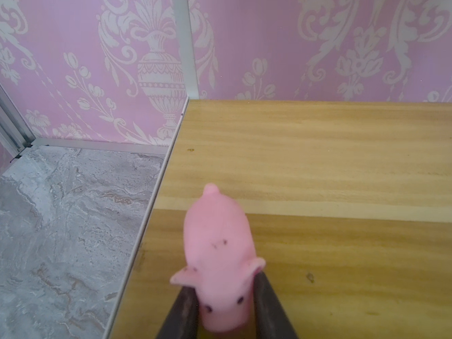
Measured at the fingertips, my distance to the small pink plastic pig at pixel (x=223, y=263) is 1.9cm.
